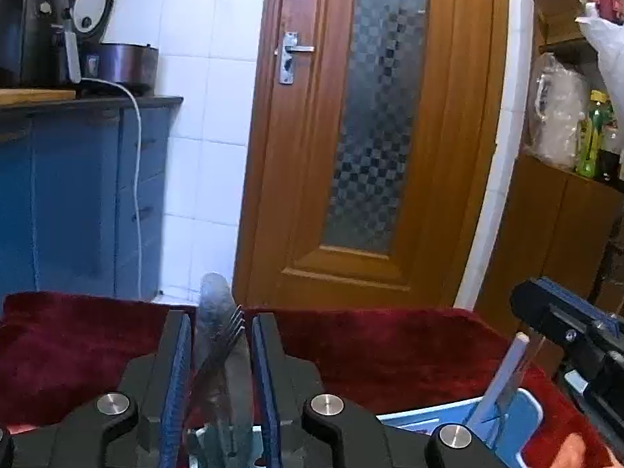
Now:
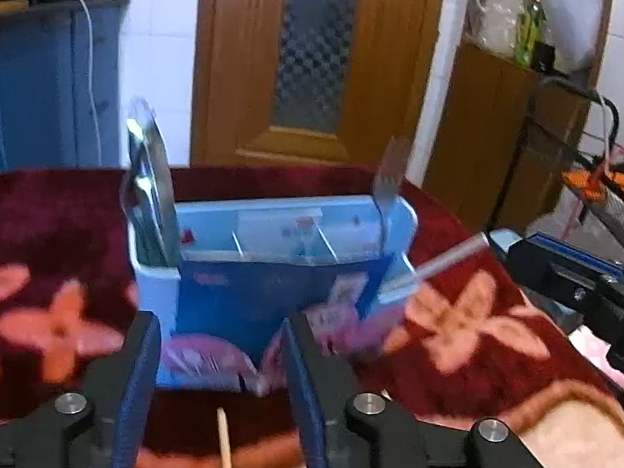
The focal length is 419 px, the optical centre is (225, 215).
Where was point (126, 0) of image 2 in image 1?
[178, 101]
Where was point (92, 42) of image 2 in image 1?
[141, 143]
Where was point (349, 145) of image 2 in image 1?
[401, 266]
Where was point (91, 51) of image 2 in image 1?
[139, 152]
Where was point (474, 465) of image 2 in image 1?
on the gripper
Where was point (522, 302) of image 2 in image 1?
[609, 462]
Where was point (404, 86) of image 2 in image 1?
[460, 203]
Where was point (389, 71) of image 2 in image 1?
[445, 187]
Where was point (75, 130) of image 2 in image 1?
[116, 235]
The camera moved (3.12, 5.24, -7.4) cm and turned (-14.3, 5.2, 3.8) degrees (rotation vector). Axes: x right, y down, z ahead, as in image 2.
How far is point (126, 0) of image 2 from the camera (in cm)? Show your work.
In image 1: (178, 101)
Lens distortion: too large to triangulate
Depth by eye ≈ 134.0 cm
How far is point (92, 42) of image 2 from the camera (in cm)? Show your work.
In image 1: (141, 143)
Lens distortion: too large to triangulate
Depth by eye ≈ 121.3 cm
